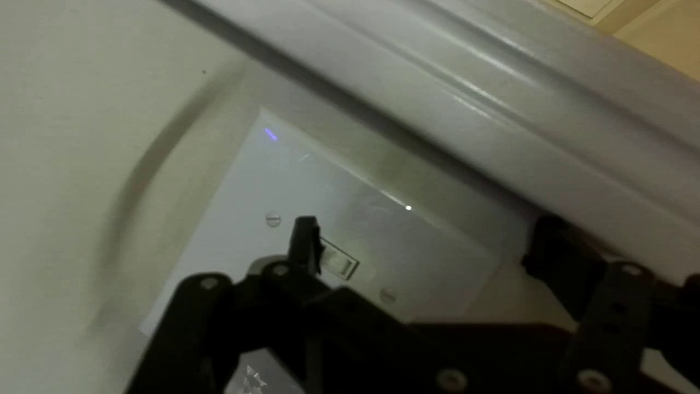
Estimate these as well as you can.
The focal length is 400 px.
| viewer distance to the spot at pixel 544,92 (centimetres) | 15.0 |
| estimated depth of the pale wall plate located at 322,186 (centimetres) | 17.7 |
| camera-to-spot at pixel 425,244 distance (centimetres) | 17.0 |
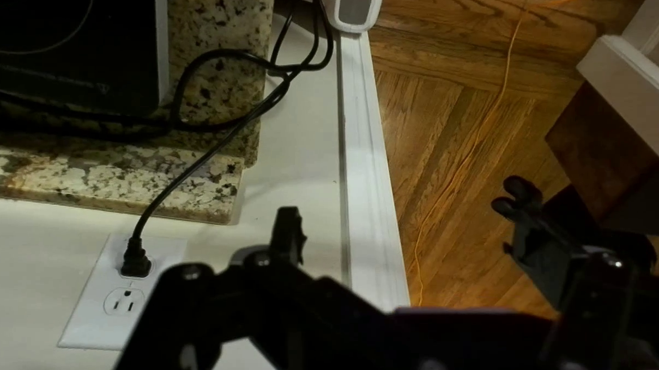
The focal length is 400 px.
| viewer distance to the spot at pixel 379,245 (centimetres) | 48.4 |
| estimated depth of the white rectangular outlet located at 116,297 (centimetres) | 37.7 |
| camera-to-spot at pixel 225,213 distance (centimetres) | 45.8 |
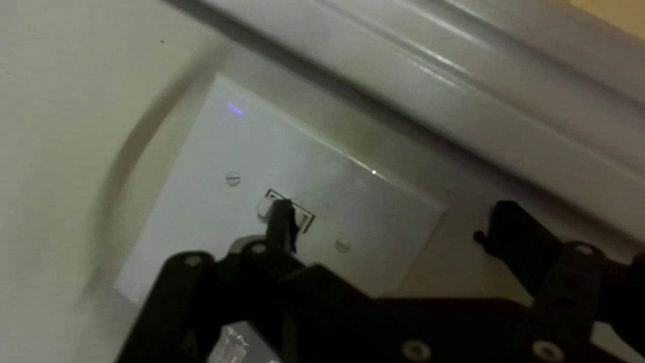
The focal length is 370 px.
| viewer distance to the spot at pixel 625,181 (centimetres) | 14.1 |
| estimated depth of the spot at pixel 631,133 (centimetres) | 14.1 |
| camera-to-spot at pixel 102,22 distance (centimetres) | 18.4 |
